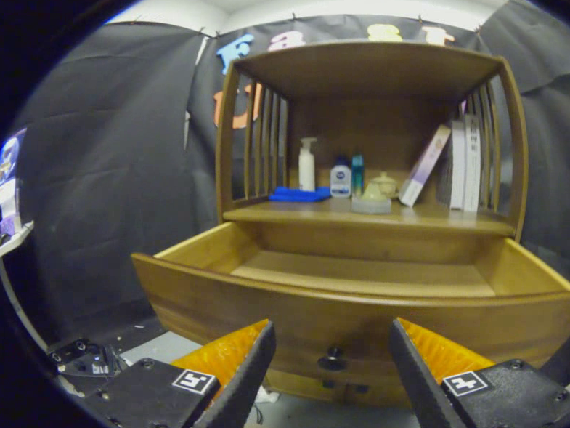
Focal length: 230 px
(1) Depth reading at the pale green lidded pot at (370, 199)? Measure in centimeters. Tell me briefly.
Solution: The pale green lidded pot at (370, 199) sits 40.4 cm from the camera.
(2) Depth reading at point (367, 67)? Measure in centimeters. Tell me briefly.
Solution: Point (367, 67) sits 40.7 cm from the camera.
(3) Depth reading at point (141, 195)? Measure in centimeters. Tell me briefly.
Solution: Point (141, 195) sits 94.0 cm from the camera.
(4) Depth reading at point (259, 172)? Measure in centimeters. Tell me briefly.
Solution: Point (259, 172) sits 57.7 cm from the camera.
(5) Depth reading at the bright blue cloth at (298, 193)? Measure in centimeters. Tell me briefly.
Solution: The bright blue cloth at (298, 193) sits 60.9 cm from the camera.
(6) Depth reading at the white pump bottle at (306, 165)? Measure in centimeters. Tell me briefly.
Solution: The white pump bottle at (306, 165) sits 65.2 cm from the camera.
